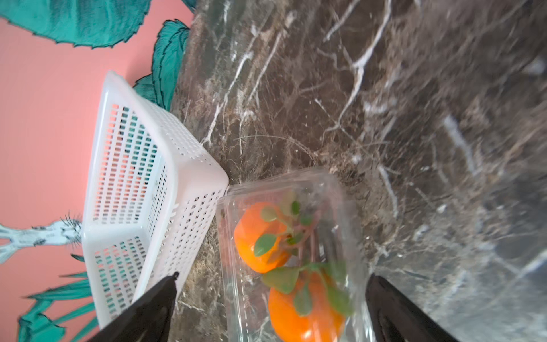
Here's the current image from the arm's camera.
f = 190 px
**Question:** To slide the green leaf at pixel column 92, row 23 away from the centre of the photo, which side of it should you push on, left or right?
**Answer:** right

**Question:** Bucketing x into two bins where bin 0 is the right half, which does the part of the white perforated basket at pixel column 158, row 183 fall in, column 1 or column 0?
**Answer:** column 1

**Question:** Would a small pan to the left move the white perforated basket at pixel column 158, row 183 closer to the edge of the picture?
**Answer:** no

